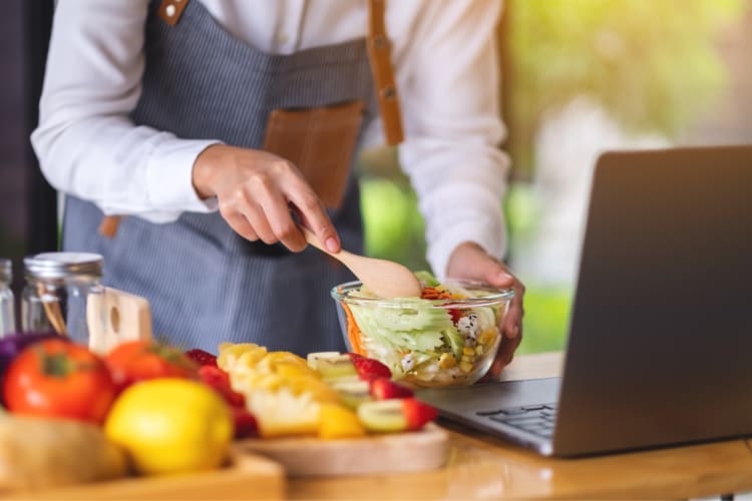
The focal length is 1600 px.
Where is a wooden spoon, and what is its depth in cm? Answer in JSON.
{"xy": [374, 272], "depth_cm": 160.4}
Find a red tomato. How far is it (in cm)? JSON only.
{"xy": [147, 363], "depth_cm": 128.1}
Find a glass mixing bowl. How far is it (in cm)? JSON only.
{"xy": [427, 330], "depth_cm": 161.9}
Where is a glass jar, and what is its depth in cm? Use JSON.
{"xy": [63, 295], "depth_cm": 144.7}
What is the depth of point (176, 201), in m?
1.807
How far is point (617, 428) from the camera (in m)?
1.386
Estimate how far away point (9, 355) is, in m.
1.284
